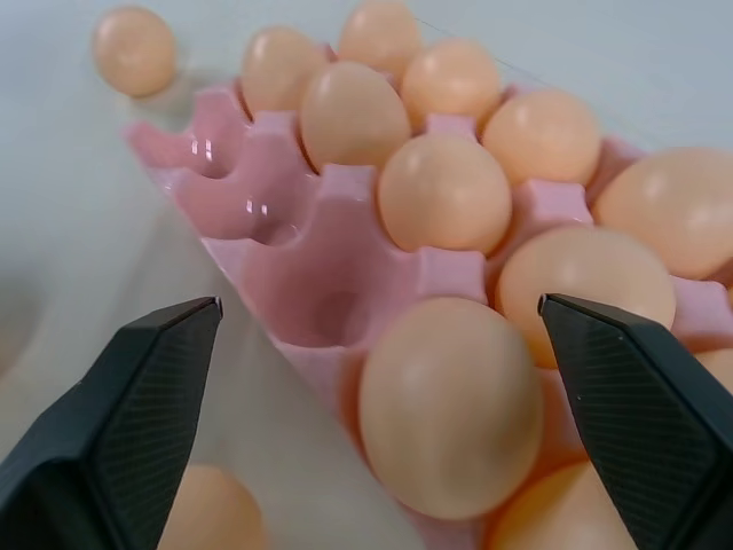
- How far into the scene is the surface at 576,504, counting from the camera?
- around 0.087m
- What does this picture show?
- Two dark gripper fingers are over a pink egg tray that is partly filled with light brown eggs, with a few more eggs lying outside it on a pale surface.
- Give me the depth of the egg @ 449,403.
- around 0.089m
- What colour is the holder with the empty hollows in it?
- Pink
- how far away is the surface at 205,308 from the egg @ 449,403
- around 0.052m
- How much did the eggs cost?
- Can't tell from the photo
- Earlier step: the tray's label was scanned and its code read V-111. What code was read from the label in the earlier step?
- V-111
